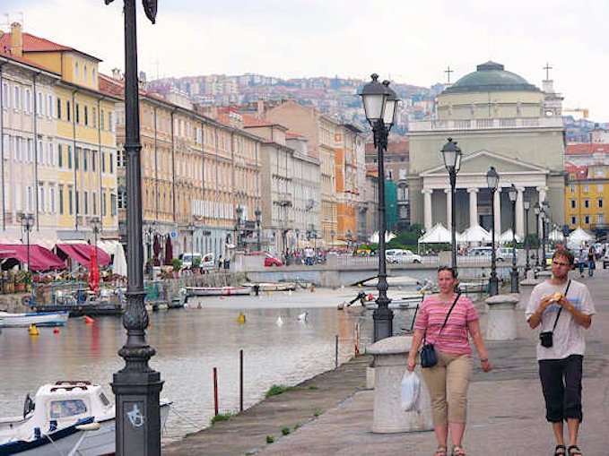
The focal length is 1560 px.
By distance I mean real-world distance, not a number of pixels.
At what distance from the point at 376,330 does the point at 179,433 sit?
4.21m

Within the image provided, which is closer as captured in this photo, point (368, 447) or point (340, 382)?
point (368, 447)

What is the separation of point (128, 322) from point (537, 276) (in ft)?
199

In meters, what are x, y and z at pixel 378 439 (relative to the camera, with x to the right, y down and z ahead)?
(0.81, 2.33, 17.22)

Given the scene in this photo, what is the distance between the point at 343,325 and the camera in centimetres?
6906

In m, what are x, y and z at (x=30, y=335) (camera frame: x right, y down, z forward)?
(-10.91, 4.29, 62.25)

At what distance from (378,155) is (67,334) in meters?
37.7

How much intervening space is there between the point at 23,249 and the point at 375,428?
5534 cm

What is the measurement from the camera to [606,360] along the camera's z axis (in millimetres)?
25858

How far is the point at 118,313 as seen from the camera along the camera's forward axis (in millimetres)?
75440

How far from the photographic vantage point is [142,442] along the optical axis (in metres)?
13.9

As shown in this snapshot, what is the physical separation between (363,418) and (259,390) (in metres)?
16.5

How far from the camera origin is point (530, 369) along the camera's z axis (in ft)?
83.9

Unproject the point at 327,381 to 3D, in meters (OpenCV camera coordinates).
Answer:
(0.46, 3.01, 30.67)

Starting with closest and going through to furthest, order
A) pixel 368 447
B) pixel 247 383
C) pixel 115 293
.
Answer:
pixel 368 447, pixel 247 383, pixel 115 293

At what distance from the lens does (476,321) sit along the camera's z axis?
1466 cm

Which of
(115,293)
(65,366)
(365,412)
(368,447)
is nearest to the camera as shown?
(368,447)

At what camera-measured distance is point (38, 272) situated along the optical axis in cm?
7813

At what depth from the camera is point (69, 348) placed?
55565 millimetres

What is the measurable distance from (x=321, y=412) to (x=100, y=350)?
31.3m

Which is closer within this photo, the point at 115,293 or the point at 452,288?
the point at 452,288

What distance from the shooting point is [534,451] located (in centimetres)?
1505
